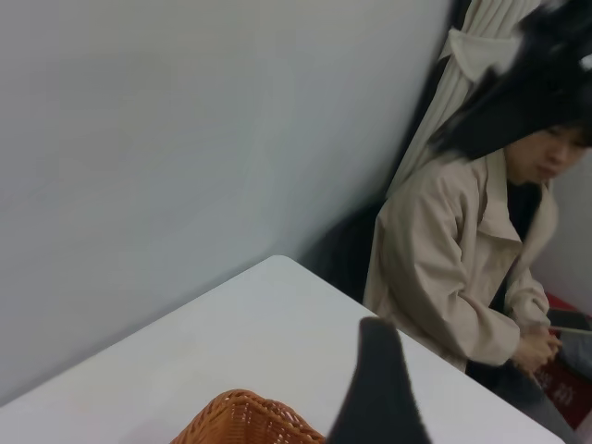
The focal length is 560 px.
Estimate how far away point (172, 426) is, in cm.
68.0
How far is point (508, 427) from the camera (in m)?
0.802
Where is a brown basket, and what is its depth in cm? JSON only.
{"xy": [239, 416], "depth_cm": 55.6}
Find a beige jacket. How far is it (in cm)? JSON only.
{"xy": [447, 245], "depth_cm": 103.5}
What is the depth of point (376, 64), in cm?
93.4
